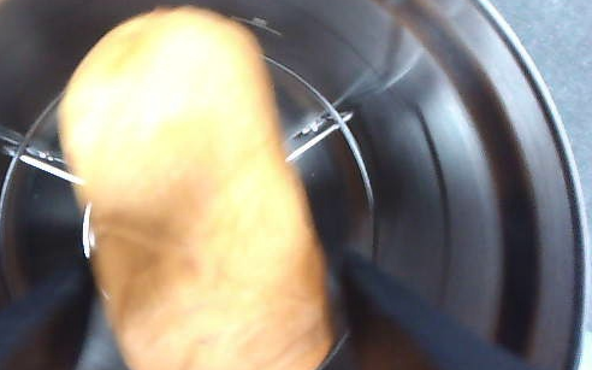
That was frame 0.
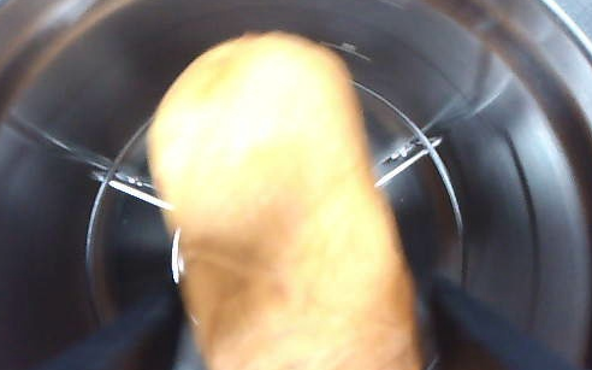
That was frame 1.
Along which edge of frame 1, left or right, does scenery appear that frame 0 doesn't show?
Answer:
Left
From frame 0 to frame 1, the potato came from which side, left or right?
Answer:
Left
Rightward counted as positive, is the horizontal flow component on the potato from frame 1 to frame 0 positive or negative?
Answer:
Negative
